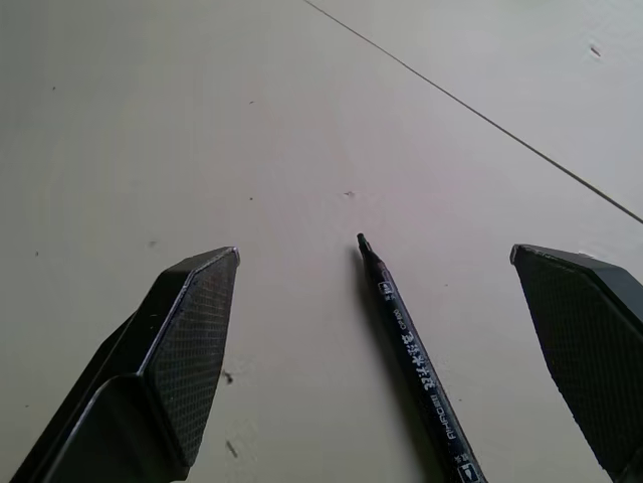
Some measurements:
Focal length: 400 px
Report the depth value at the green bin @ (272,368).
I can't spot any green bin.
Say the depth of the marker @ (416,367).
approx. 135mm
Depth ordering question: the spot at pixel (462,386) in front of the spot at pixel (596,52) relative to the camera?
yes
